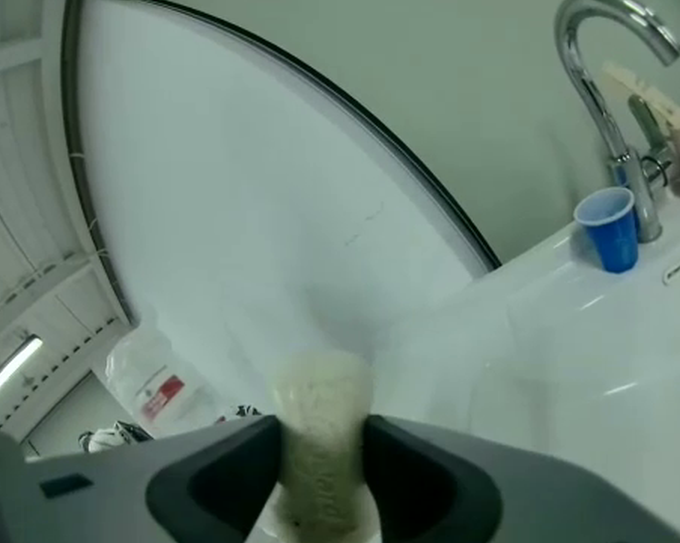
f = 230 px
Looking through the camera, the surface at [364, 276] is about 45.9 cm away.
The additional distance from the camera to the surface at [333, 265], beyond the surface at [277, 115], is 11.6 cm.
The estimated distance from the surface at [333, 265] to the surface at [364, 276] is 7.2 cm.
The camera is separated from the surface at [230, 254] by 63.5 cm.
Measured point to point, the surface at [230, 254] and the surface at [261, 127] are 37.8 cm apart.
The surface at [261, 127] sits 39.2 cm from the camera.
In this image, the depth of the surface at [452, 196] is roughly 43.2 cm.
